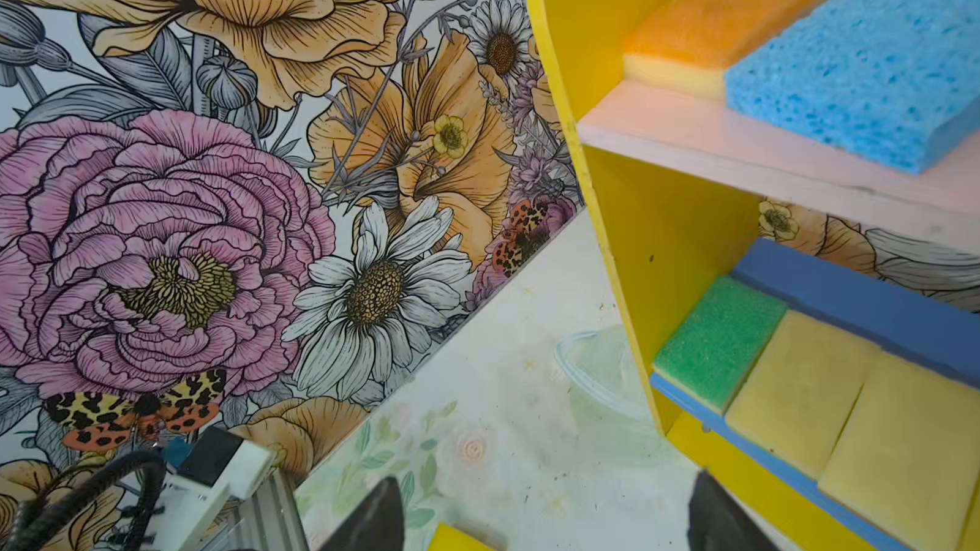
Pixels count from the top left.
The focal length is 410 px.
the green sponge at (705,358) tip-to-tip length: 11.4 cm
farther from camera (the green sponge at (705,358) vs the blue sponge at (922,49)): the green sponge
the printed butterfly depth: 47.4 cm
